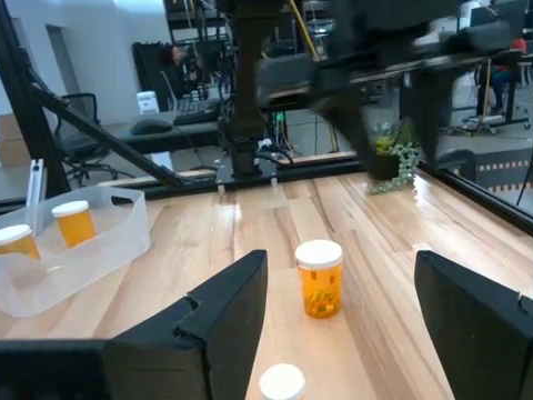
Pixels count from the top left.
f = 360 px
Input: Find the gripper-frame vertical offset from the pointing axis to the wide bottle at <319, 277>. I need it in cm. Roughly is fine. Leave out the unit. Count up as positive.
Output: -13
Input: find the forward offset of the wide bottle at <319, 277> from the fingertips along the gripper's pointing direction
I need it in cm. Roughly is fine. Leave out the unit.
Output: 20
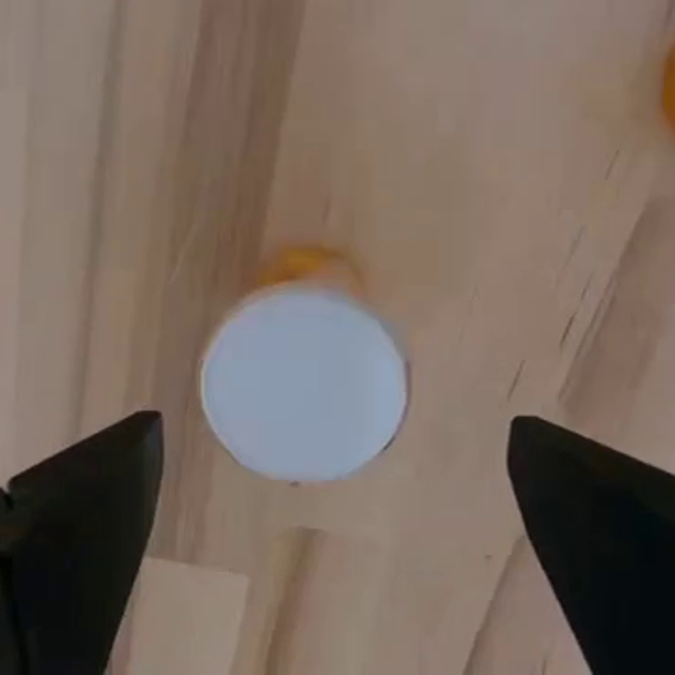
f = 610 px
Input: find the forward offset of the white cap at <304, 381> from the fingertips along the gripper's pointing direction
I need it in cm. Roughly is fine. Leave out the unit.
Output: 3
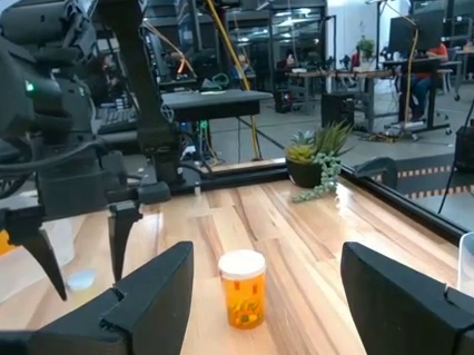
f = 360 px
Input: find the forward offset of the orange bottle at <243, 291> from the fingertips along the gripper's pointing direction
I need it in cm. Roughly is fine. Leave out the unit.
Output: 19
